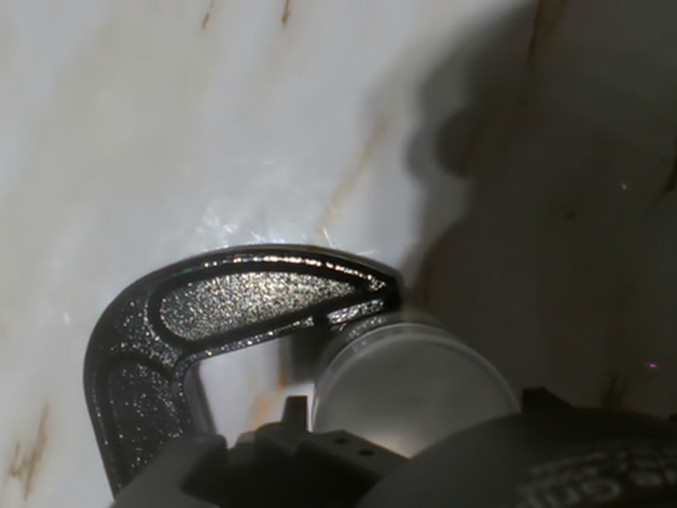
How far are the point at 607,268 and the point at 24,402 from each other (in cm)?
26.2

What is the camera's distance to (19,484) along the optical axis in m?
0.280

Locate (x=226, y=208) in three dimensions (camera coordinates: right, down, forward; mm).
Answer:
(-49, -20, 276)

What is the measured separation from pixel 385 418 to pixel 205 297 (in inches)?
3.59

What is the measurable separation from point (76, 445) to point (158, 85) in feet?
0.534

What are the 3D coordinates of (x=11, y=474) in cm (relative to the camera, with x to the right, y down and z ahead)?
(-14.6, 9.9, 28.0)

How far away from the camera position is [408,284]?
281 millimetres

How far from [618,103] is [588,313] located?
91 mm

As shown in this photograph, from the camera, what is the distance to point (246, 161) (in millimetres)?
276

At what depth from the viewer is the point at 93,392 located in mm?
265

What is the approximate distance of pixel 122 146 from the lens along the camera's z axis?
274mm

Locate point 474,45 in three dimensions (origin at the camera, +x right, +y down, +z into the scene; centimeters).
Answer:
(5.8, -8.9, 27.6)

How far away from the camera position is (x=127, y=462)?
0.267m

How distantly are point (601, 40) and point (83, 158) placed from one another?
228 mm

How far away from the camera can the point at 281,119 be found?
10.85 inches

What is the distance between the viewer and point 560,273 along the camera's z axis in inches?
11.10

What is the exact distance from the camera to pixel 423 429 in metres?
0.223

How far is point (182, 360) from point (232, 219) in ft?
0.209
